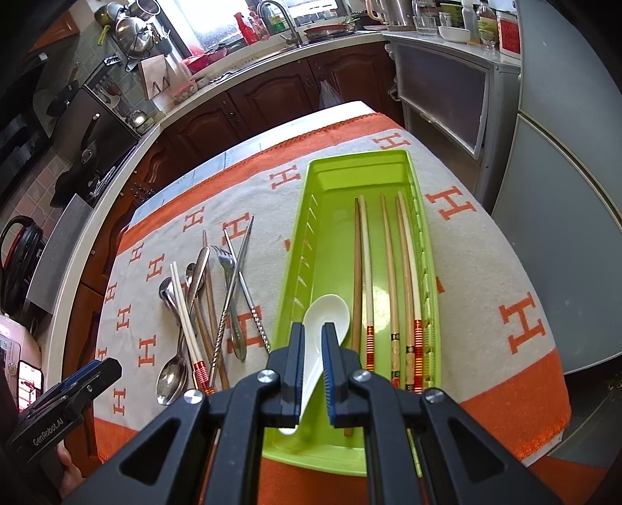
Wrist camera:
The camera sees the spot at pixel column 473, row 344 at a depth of 6.2in.
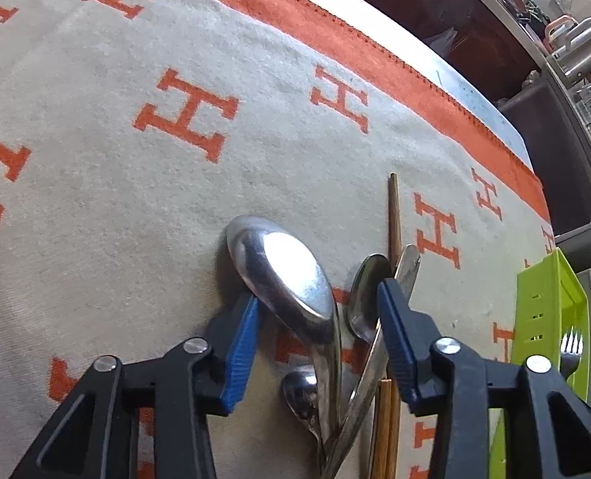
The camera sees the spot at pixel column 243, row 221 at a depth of 5.3in.
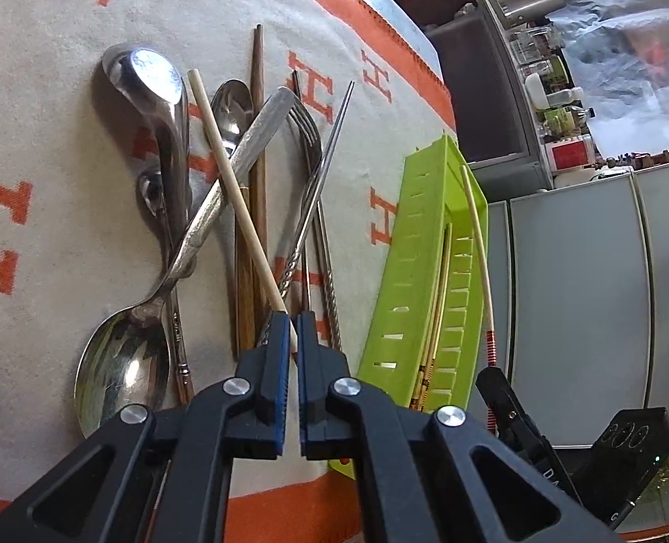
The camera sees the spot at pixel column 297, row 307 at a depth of 7.6in.
